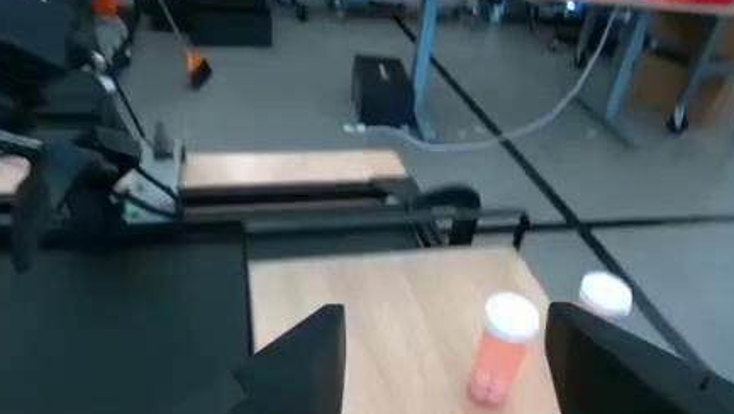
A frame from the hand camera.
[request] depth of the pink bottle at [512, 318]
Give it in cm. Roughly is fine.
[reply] I'd say 27 cm.
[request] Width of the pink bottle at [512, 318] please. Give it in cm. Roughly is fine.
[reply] I'd say 2 cm.
